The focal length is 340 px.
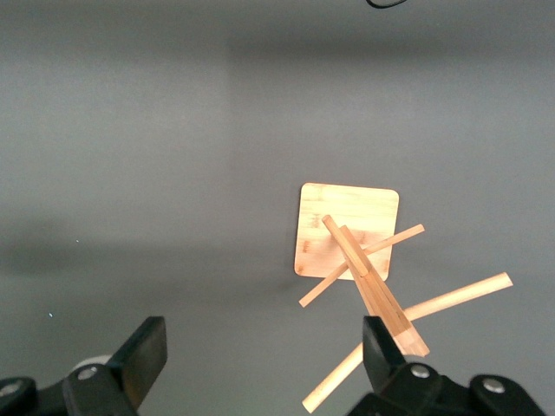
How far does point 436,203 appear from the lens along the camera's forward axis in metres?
0.56

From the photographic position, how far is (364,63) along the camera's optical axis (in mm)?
533

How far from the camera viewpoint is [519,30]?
51.8cm

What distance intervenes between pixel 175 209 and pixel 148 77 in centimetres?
22.2

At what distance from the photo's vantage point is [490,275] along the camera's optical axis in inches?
22.92

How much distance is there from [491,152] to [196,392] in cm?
68.0

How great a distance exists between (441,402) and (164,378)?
2.156 ft

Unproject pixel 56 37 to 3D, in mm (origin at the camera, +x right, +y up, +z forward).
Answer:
(-364, 280, 542)

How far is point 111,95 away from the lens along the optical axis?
554 mm

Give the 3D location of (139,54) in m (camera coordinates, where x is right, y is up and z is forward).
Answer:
(-0.229, 0.253, 0.542)

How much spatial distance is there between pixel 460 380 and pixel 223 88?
673mm

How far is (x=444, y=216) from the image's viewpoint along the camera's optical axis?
56.8 cm

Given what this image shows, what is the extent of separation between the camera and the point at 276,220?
0.58m

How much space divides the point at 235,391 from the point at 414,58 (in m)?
0.67

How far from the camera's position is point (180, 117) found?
55.6 centimetres

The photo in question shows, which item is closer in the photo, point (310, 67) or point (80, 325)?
point (310, 67)

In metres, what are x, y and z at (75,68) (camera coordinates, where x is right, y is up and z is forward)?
(-0.337, 0.233, 0.548)

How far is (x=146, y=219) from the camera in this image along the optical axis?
0.59 meters

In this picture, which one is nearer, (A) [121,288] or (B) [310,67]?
(B) [310,67]

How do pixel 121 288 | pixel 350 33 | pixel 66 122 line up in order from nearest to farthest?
pixel 350 33, pixel 66 122, pixel 121 288

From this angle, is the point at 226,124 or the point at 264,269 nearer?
the point at 226,124

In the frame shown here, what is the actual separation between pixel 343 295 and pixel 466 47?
45.4cm

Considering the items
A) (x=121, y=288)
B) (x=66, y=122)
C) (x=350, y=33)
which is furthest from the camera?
(x=121, y=288)
